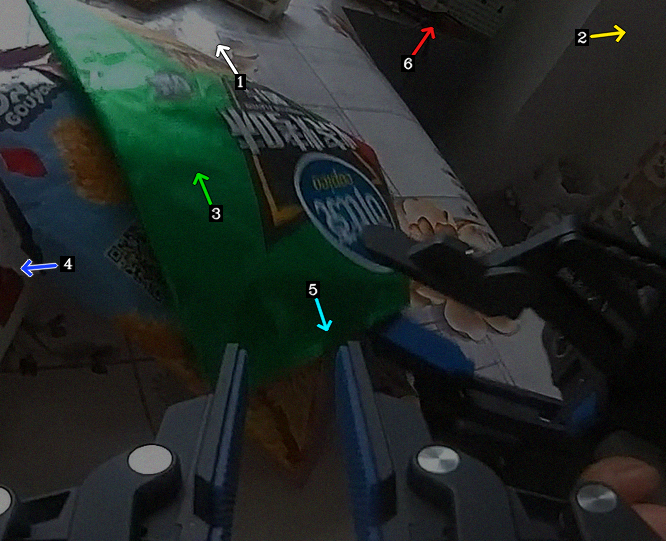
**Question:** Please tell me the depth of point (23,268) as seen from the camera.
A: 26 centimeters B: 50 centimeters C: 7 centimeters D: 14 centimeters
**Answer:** D: 14 centimeters

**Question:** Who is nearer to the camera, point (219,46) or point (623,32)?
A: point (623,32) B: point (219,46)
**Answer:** B: point (219,46)

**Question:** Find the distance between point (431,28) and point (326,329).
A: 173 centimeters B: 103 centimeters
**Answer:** B: 103 centimeters

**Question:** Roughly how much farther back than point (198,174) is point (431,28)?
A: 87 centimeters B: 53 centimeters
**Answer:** A: 87 centimeters

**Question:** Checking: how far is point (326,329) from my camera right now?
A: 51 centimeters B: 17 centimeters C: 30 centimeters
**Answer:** B: 17 centimeters

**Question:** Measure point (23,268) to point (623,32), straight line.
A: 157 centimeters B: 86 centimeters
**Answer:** A: 157 centimeters

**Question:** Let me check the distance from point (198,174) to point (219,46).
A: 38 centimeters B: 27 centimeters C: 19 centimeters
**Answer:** B: 27 centimeters

